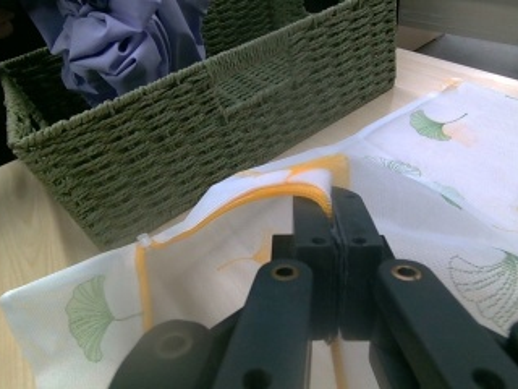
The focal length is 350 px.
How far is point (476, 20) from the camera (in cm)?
138.8
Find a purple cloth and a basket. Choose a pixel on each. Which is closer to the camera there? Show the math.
Purple cloth: at (122, 41), depth: about 33.4 cm
Basket: at (127, 158), depth: about 28.3 cm
Comparison: 28.3 < 33.4
Closer: basket
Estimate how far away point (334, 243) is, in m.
0.08
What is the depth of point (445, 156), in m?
0.33
